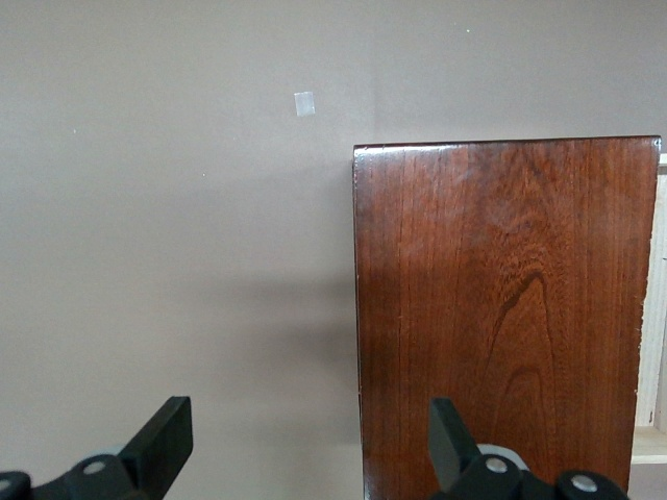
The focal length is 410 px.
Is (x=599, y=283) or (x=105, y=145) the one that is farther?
(x=105, y=145)

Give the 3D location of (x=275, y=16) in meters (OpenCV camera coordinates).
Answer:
(-0.078, -0.304, 0.512)

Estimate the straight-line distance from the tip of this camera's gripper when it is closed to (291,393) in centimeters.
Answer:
45.8

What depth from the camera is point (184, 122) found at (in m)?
0.535

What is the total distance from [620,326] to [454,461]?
32.9 centimetres

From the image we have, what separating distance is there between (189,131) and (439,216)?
368 millimetres

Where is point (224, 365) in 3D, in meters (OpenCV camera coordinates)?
(-0.164, 0.162, 0.591)

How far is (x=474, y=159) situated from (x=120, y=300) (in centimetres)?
51.1

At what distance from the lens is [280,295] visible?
1.878 feet

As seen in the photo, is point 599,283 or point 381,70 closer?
point 599,283

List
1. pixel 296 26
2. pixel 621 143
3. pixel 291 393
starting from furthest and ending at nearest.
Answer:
pixel 291 393, pixel 296 26, pixel 621 143

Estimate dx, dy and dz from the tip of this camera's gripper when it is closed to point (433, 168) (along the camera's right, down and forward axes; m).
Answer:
(0.091, -0.135, 0.174)

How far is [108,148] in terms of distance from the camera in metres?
0.542

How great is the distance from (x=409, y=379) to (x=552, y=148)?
0.236 metres

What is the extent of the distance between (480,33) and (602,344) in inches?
15.63

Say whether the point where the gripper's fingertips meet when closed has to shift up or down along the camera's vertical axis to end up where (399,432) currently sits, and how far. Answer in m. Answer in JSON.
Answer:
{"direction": "down", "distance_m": 0.105}

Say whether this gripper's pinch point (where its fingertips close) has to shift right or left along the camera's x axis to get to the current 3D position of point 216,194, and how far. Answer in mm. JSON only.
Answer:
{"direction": "left", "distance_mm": 154}

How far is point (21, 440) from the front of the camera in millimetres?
615

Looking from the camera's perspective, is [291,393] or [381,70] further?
[291,393]

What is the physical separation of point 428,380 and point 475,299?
86 millimetres

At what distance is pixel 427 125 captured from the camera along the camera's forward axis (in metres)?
0.531

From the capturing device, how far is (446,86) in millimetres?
523

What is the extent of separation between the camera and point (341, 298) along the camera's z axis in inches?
22.51

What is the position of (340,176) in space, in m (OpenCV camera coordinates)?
(0.005, -0.105, 0.544)

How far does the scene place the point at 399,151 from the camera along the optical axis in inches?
13.23

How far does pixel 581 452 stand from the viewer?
379 mm

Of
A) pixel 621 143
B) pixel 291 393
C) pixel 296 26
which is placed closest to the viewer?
pixel 621 143
